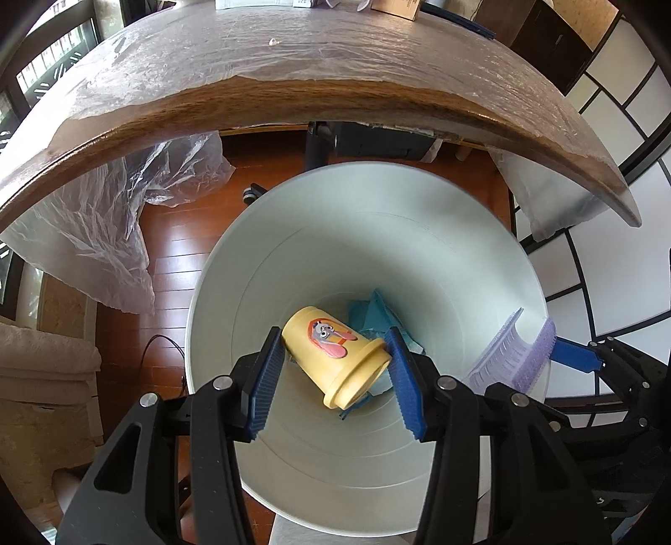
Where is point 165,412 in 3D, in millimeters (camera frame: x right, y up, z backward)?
(-55, -46, -62)

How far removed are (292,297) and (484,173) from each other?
4.761ft

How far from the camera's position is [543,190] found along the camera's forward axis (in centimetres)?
32.4

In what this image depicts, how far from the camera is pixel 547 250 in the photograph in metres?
0.763

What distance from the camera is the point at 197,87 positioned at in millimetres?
63

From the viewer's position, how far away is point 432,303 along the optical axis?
0.302 metres

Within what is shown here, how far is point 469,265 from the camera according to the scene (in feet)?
0.772

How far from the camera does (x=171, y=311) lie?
82.0 cm

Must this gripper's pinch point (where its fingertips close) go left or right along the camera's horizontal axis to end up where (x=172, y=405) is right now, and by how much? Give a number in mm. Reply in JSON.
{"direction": "left", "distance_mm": 55}

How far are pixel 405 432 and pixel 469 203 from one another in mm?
247

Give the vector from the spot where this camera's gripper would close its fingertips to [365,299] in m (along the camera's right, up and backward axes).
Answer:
(0.047, -0.002, -0.231)

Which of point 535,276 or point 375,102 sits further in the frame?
point 535,276

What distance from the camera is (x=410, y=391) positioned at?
0.077m

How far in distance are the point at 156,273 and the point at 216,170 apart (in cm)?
59.8

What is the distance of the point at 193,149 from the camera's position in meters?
0.436

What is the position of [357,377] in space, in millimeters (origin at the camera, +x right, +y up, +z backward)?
(9, -38, -88)

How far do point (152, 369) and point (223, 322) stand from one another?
0.899 metres

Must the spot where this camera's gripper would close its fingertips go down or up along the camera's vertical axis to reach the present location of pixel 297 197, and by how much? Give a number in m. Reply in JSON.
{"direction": "up", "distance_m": 0.090}

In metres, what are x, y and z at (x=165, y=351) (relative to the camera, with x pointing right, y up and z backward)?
(-0.621, -0.289, -0.775)

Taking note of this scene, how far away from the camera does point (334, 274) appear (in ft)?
0.972

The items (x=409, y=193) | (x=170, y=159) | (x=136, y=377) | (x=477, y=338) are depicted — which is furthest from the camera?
(x=136, y=377)

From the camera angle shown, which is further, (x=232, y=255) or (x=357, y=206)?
(x=357, y=206)

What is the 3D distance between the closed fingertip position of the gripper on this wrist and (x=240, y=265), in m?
0.088

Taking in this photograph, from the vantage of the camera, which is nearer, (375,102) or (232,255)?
(375,102)

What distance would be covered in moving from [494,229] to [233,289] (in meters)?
0.220

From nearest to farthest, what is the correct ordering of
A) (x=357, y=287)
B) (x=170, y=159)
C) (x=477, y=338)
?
(x=477, y=338)
(x=357, y=287)
(x=170, y=159)

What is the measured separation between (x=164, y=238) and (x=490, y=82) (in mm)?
1125
